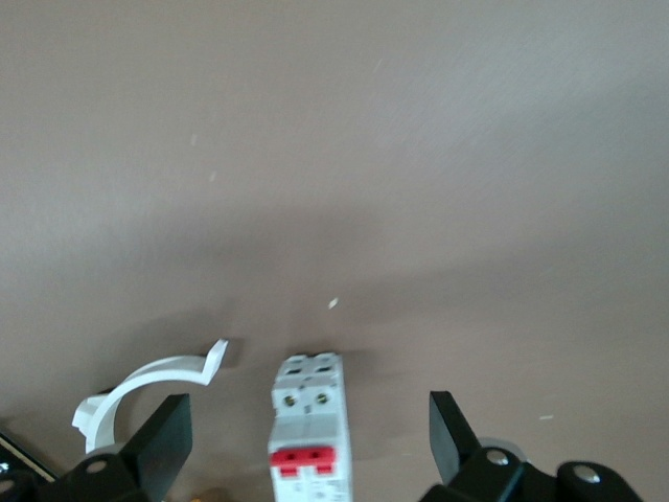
Q1. 30 centimetres — is the breaker at [308, 428] closer than that to the camera?
A1. Yes

Q2. Tell me the distance from the camera to the spot at [471, 106]. Give it in cm. Tell me briefly.
A2. That's 22.4 centimetres.

Q3. Could you estimate how far the spot at [487, 90] is from the camera (cm)? Tell me briefly.
A3. Approximately 22.3 centimetres.

Q4. What depth would a depth sensor at the camera report for the spot at [339, 172] (cm)? Tell me briefly.
A4. 23.2 centimetres, roughly.

Q5. i need the depth for the spot at [485, 393]
Give it in cm. Tell me briefly.
A5. Somewhere near 25.6 centimetres.

Q6. is the spot at [428, 361] closer than 20 centimetres to the camera
A6. No

Q7. In this image, is the spot at [413, 207] over 50 centimetres away from the camera?
A7. No

